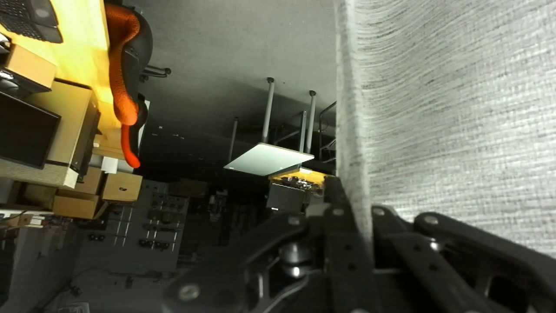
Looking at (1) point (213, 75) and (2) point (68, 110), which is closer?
(2) point (68, 110)

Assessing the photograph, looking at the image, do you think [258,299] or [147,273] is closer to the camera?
[258,299]

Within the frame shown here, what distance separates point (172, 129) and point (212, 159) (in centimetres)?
149.3

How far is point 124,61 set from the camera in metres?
1.73

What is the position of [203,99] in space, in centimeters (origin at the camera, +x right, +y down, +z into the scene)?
(-90.1, -68.4, 376.1)

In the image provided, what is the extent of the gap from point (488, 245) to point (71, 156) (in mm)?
2144

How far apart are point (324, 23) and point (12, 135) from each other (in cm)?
199.1

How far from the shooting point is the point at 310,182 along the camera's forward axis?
3.81m

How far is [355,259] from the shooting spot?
0.09 m

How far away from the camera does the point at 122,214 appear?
786.4 cm

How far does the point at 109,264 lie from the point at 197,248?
2035 mm

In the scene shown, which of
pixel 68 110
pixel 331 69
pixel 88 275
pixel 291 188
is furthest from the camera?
pixel 88 275

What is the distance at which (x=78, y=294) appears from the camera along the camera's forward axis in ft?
23.57

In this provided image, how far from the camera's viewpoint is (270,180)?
4202 millimetres

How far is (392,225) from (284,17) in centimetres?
239.1

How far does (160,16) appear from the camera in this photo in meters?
2.46

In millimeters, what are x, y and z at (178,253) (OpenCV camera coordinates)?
(-2551, 2431, 8042)

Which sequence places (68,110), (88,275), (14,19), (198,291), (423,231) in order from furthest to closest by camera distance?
1. (88,275)
2. (68,110)
3. (14,19)
4. (423,231)
5. (198,291)

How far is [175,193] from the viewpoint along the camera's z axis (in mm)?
8345

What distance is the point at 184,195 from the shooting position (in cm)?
837.8

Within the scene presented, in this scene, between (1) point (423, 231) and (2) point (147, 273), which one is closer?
(1) point (423, 231)

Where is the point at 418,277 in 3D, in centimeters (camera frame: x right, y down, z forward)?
(3.7, 3.2, 8.4)

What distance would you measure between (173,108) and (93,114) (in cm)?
208.6
